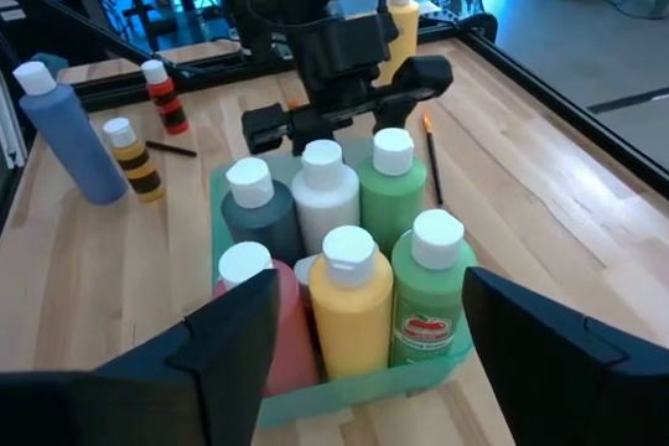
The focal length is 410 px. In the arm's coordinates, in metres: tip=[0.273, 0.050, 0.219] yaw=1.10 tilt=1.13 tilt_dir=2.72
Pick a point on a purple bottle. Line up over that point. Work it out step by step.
Purple bottle: at (55, 112)
Spot straight below the gripper: below the picture
Offset right in the picture ≈ -0.309 m
Offset up in the picture ≈ 0.288 m
Picture right, in the arm's axes = (cos(yaw), sin(yaw)) = (cos(1.10), sin(1.10)) = (0.454, 0.891)
Picture up, in the arm's axes = (-sin(yaw), cos(yaw)) = (-0.891, 0.454)
Move = offset right · picture right + offset up · picture up = -0.309 · (0.454, 0.891) + 0.288 · (-0.891, 0.454) = (-0.397, -0.145) m
Goal = tip + move = (0.273, 0.050) + (-0.397, -0.145) = (-0.124, -0.095) m
Length of the move = √((-0.397)² + (-0.145)²) = 0.423 m
Lined up already (within 0.02 m)? 0.423 ≥ 0.02, so no
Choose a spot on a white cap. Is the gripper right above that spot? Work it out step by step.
White cap: at (32, 74)
Spot straight below the gripper: below the picture
Offset right in the picture ≈ -0.317 m
Offset up in the picture ≈ 0.301 m
Picture right, in the arm's axes = (cos(yaw), sin(yaw)) = (cos(1.10), sin(1.10)) = (0.454, 0.891)
Picture up, in the arm's axes = (-sin(yaw), cos(yaw)) = (-0.891, 0.454)
Move = offset right · picture right + offset up · picture up = -0.317 · (0.454, 0.891) + 0.301 · (-0.891, 0.454) = (-0.412, -0.146) m
Goal = tip + move = (0.273, 0.050) + (-0.412, -0.146) = (-0.139, -0.096) m
Length of the move = √((-0.412)² + (-0.146)²) = 0.437 m
Lined up (within 0.02 m)? 0.437 ≥ 0.02, so no
